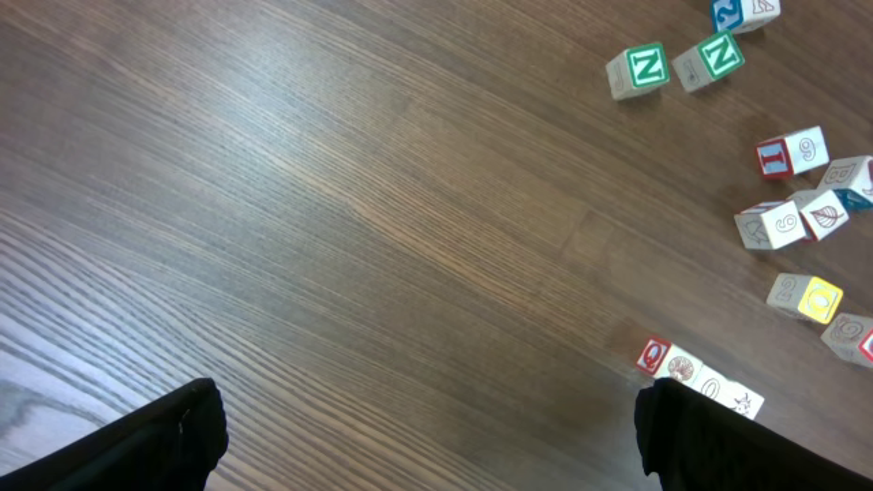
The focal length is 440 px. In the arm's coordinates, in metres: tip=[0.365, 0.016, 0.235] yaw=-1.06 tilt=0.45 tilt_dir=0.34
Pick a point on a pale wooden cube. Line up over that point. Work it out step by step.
Pale wooden cube: at (805, 298)
Going straight down, the gripper lands at: (408, 286)
Gap right in the image ≈ 0.305 m
Gap up in the image ≈ -0.006 m
Image right, in the arm's axes = (cos(yaw), sin(yaw)) = (cos(-1.06), sin(-1.06)) = (0.489, -0.872)
Image up, in the arm's axes = (-sin(yaw), cos(yaw)) = (0.872, 0.489)
Move = gap right * image right + gap up * image up = 0.305 * (0.489, -0.872) + (-0.006) * (0.872, 0.489) = (0.144, -0.269) m
Target = tip + move = (0.365, 0.016) + (0.144, -0.269) = (0.509, -0.253) m
Distance to move = sqrt(0.144^2 + (-0.269)^2) = 0.305 m
Lined up to begin with (within 0.02 m)? 0.305 >= 0.02, so no
